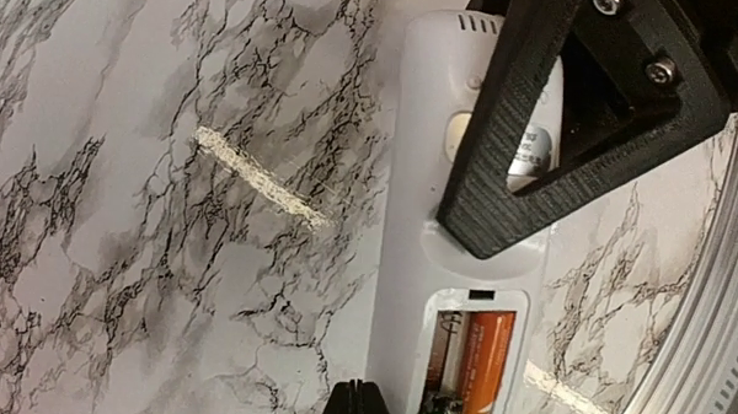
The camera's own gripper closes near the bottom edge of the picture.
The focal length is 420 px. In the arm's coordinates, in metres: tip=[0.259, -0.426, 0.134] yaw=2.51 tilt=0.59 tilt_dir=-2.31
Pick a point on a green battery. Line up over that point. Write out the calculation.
Green battery: pixel (440, 409)
Going straight down, the gripper lands at: (340, 321)
Gap right in the image ≈ 0.022 m
Gap up in the image ≈ -0.004 m
Image right, in the arm's axes = (cos(yaw), sin(yaw)) = (cos(2.51), sin(2.51)) = (-0.807, 0.590)
Image up, in the arm's axes = (-sin(yaw), cos(yaw)) = (-0.590, -0.807)
Move = gap right · image right + gap up · image up = 0.022 · (-0.807, 0.590) + (-0.004) · (-0.590, -0.807) = (-0.015, 0.016) m
Goal = tip + move = (0.259, -0.426) + (-0.015, 0.016) = (0.244, -0.410) m
Distance to move = √((-0.015)² + 0.016²) = 0.022 m
Lined up before moving (within 0.02 m)? 0.022 ≥ 0.02, so no
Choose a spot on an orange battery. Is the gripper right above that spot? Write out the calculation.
Orange battery: pixel (480, 378)
Going straight down, the gripper lands at: (340, 321)
Gap right in the image ≈ 0.032 m
Gap up in the image ≈ 0.004 m
Image right, in the arm's axes = (cos(yaw), sin(yaw)) = (cos(2.51), sin(2.51)) = (-0.807, 0.590)
Image up, in the arm's axes = (-sin(yaw), cos(yaw)) = (-0.590, -0.807)
Move = gap right · image right + gap up · image up = 0.032 · (-0.807, 0.590) + 0.004 · (-0.590, -0.807) = (-0.028, 0.016) m
Goal = tip + move = (0.259, -0.426) + (-0.028, 0.016) = (0.231, -0.410) m
Distance to move = √((-0.028)² + 0.016²) = 0.032 m
Lined up (within 0.02 m)? 0.032 ≥ 0.02, so no
